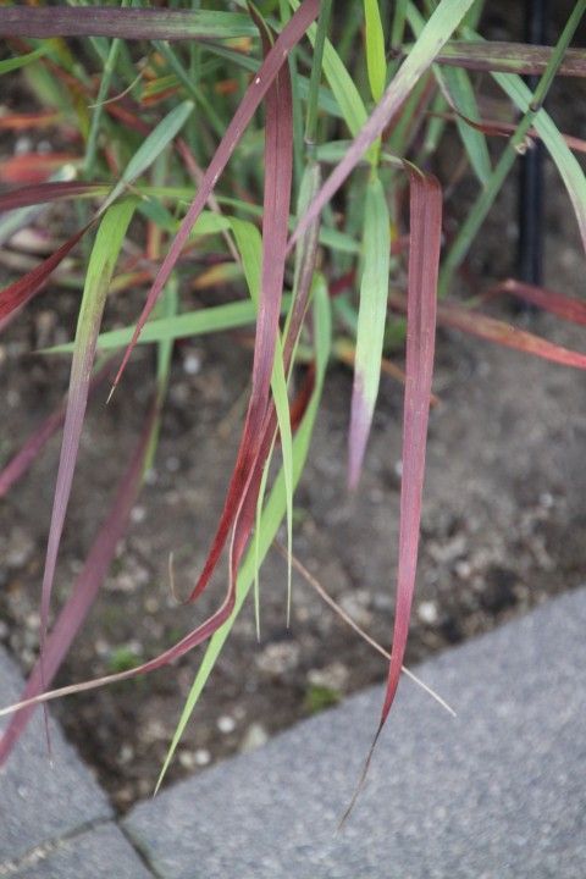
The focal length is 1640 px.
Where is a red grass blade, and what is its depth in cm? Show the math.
Pixel: (263, 321)
Endpoints: (228, 600), (263, 23)
Size in the image = √((263 - 228)² + (600 - 23)²) = 578 px
Real size ≈ 26.8 cm
Depth = focal length · real size / size in the image = 1640 · 26.8 / 578 = 76.0 cm
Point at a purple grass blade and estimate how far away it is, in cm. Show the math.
Pixel: (414, 398)
Endpoints: (385, 716), (429, 178)
Size in the image = √((429 - 385)² + (716 - 178)²) = 540 px
Real size ≈ 25.3 cm
Depth = focal length · real size / size in the image = 1640 · 25.3 / 540 = 76.8 cm
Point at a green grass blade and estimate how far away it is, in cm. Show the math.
Pixel: (266, 519)
Endpoints: (156, 786), (325, 285)
Size in the image = √((325 - 156)² + (786 - 285)²) = 529 px
Real size ≈ 27.7 cm
Depth = focal length · real size / size in the image = 1640 · 27.7 / 529 = 85.9 cm
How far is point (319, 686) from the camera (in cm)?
108.4
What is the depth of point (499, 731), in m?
0.99
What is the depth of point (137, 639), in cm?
110.3
